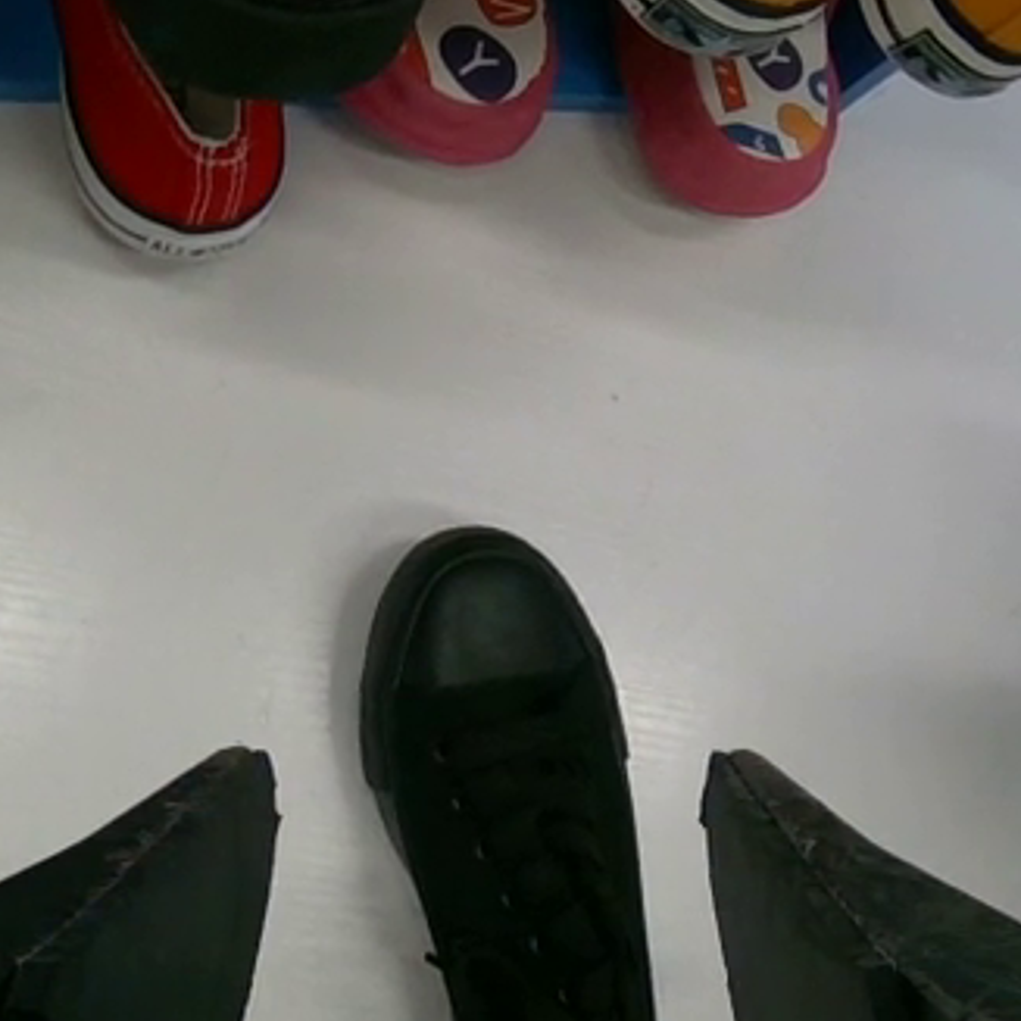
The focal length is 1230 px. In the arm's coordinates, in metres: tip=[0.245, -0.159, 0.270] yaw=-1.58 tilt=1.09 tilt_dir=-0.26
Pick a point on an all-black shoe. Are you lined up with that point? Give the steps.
All-black shoe: pixel (488, 700)
Going straight down, the gripper lands at: (169, 803)
Error right in the image ≈ 0.090 m
Error up in the image ≈ 0.031 m
Image right, in the arm's axes = (cos(yaw), sin(yaw)) = (cos(-1.58), sin(-1.58)) = (-0.009, -1.000)
Image up, in the arm's axes = (-sin(yaw), cos(yaw)) = (1.000, -0.009)
Move = error right × image right + error up × image up = 0.090 × (-0.009, -1.000) + 0.031 × (1.000, -0.009) = (0.030, -0.090) m
New position = tip + move = (0.245, -0.159) + (0.030, -0.090) = (0.275, -0.249) m
Length of the move = √(0.030² + (-0.090)²) = 0.095 m
Lined up (within 0.02 m)? 0.095 ≥ 0.02, so no
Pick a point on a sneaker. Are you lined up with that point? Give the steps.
Sneaker: pixel (176, 163)
Going straight down, the gripper lands at: (169, 803)
Error right in the image ≈ -0.016 m
Error up in the image ≈ 0.172 m
Image right, in the arm's axes = (cos(yaw), sin(yaw)) = (cos(-1.58), sin(-1.58)) = (-0.009, -1.000)
Image up, in the arm's axes = (-sin(yaw), cos(yaw)) = (1.000, -0.009)
Move = error right × image right + error up × image up = -0.016 × (-0.009, -1.000) + 0.172 × (1.000, -0.009) = (0.172, 0.014) m
New position = tip + move = (0.245, -0.159) + (0.172, 0.014) = (0.417, -0.145) m
Length of the move = √(0.172² + 0.014²) = 0.173 m
Lined up (within 0.02 m)? 0.173 ≥ 0.02, so no
